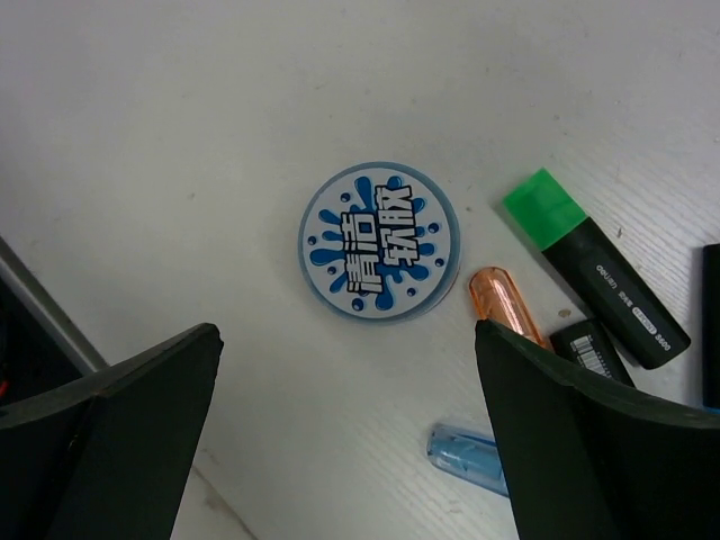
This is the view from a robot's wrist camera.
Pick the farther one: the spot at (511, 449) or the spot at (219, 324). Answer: That would be the spot at (219, 324).
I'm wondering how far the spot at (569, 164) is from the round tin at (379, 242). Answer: They're about 11.6 cm apart.
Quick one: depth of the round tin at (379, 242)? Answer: Depth: 17.0 cm.
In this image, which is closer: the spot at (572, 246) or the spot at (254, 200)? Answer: I'd say the spot at (572, 246).
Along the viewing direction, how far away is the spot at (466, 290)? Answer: The spot at (466, 290) sits about 22.7 cm away.
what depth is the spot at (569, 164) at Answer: About 21.9 cm from the camera.
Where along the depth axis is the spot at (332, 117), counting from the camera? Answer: It's about 25.0 cm away.
